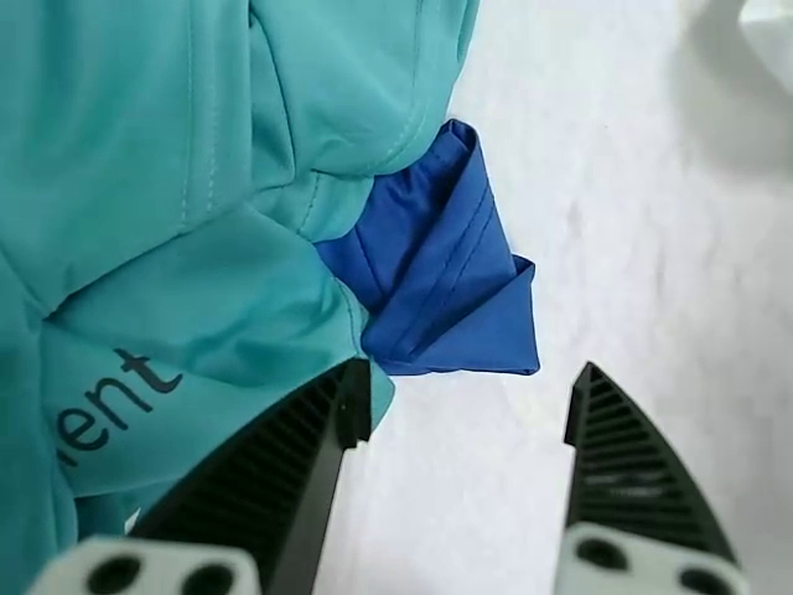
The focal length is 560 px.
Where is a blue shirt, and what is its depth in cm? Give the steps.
Pixel: (446, 279)
Edge pixels: (389, 175), (475, 371)
Span in pixels = sqrt((475 - 389)^2 + (371 - 175)^2) = 214 px
Real span ≈ 7.3 cm
Depth = focal length * real span / span in pixels = 560 * 7.3 / 214 = 19.1 cm
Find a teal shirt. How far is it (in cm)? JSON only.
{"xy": [162, 186], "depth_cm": 13.3}
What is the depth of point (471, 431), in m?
0.233
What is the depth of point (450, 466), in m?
0.238
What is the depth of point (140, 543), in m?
0.076
